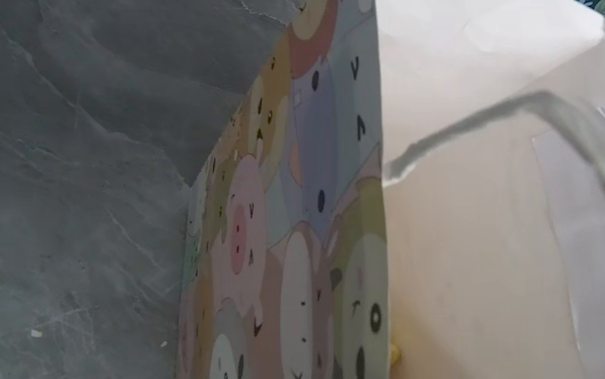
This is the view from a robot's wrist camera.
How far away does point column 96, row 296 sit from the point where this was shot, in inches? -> Estimated at 13 in.
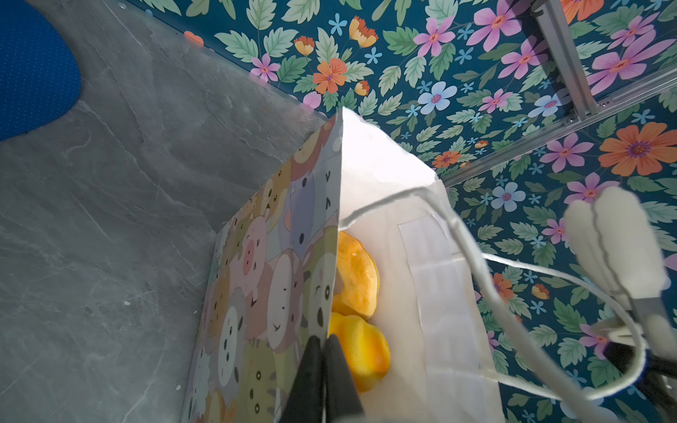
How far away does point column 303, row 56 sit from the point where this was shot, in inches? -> Estimated at 19 in.
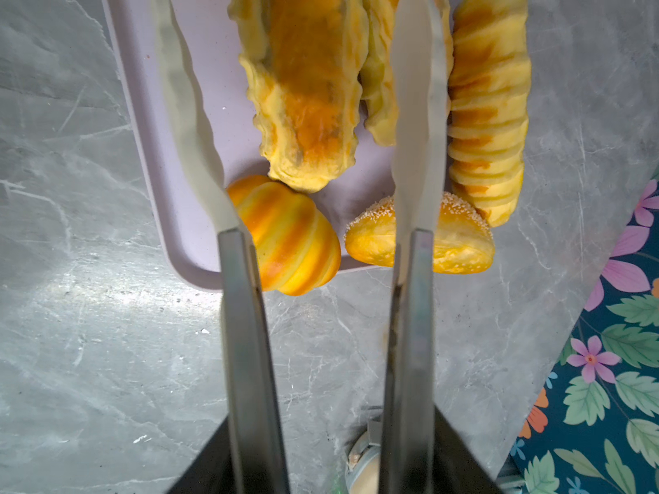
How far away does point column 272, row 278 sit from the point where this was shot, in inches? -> Estimated at 7 in.
